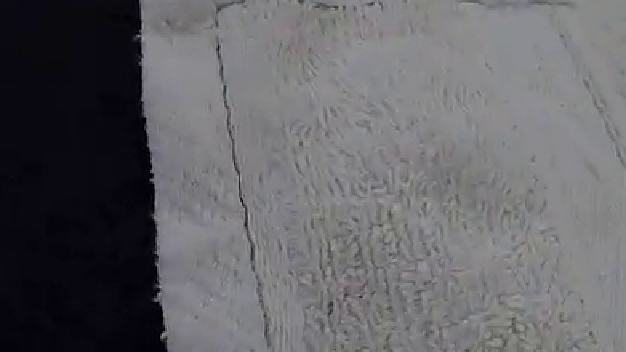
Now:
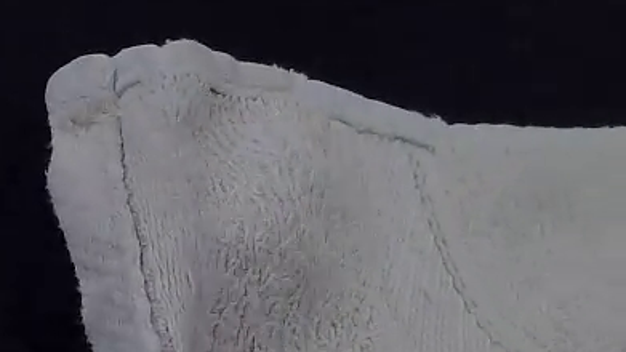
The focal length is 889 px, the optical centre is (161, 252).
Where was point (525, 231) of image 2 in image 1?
out of view
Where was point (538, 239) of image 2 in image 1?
out of view
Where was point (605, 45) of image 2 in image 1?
out of view
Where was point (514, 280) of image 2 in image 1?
out of view
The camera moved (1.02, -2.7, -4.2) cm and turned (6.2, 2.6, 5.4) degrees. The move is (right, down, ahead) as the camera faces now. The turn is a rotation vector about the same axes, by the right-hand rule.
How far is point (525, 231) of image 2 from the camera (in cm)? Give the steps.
Same point in image 1: out of view, so can't triangulate
Estimated depth ~ 19.1 cm
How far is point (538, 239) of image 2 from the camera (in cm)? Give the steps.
Same point in image 1: out of view, so can't triangulate
Estimated depth ~ 19.0 cm
